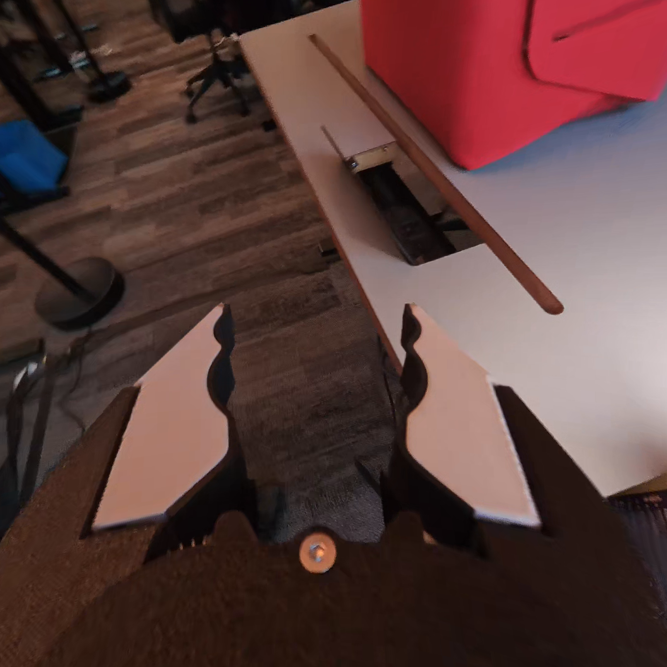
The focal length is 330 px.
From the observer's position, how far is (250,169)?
6.216 ft

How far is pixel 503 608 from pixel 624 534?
0.031 metres

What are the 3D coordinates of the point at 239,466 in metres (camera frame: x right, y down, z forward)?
(-0.020, 0.029, 0.071)

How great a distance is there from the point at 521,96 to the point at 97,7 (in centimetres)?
647.0

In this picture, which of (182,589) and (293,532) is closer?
(182,589)

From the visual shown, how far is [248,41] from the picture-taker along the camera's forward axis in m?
0.867

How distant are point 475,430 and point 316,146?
0.597 meters

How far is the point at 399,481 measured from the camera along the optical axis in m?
0.076

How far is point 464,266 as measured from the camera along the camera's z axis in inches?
15.44

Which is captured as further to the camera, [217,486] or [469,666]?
[217,486]

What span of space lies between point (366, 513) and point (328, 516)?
10.8 centimetres

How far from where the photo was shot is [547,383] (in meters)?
0.309

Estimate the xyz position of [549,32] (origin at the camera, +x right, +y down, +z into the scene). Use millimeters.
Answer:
(221, -309, 357)

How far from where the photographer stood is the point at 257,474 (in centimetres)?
102.1

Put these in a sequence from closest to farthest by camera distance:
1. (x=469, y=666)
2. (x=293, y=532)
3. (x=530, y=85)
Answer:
(x=469, y=666) → (x=530, y=85) → (x=293, y=532)

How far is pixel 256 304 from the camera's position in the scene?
137.5 cm

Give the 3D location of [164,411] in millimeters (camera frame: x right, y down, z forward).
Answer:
(-41, 19, 80)

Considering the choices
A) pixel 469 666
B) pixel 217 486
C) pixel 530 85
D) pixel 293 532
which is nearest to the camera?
pixel 469 666

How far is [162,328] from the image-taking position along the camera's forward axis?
1372mm

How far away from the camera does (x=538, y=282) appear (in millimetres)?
370

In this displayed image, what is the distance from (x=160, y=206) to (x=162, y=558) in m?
2.141

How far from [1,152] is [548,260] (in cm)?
306.4

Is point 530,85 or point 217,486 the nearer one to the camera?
point 217,486
